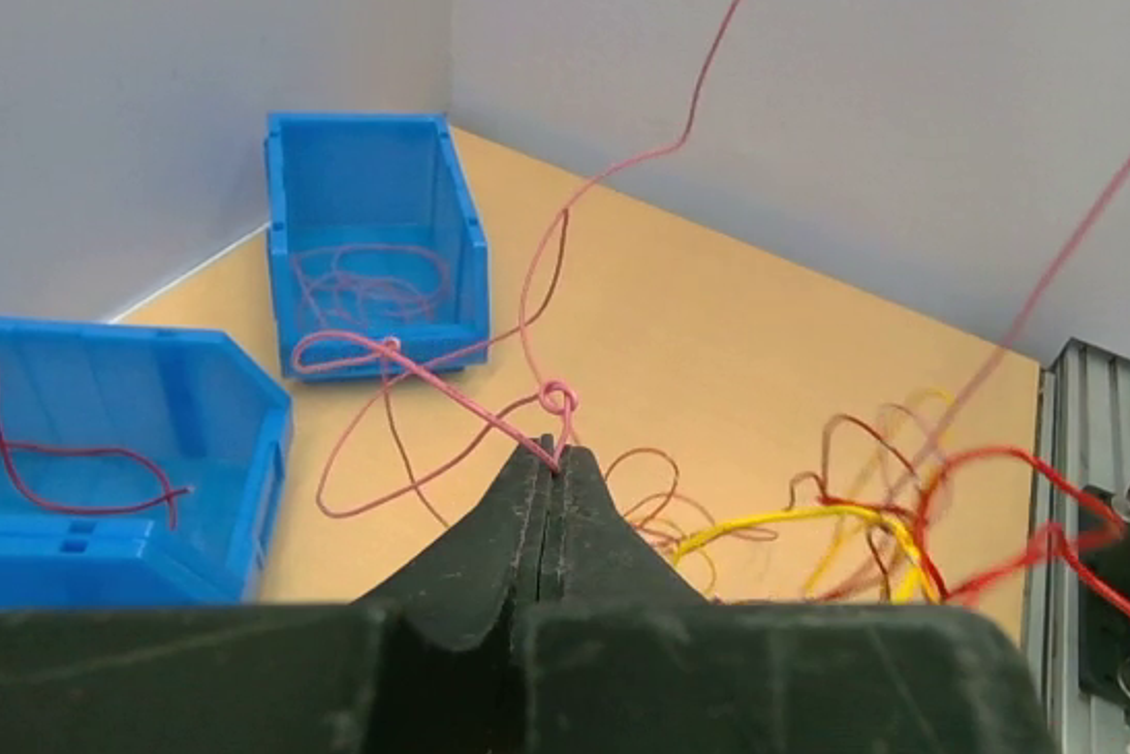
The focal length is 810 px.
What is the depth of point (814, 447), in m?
0.659
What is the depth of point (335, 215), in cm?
75.0
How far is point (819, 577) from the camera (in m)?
0.567
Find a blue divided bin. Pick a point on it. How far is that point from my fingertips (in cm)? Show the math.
Where the fingertips would meet: pixel (556, 457), depth ≈ 14.9 cm
Blue divided bin: pixel (379, 242), depth ≈ 75.1 cm
Forward = object depth - fingertip depth = 75.1 - 14.9 = 60.2 cm
Right of the fingertips ≈ -18.9 cm
Down from the fingertips ≈ -13.3 cm
Total distance = sqrt(forward^2 + right^2 + down^2) = sqrt(60.2^2 + (-18.9)^2 + (-13.3)^2) = 64.5 cm
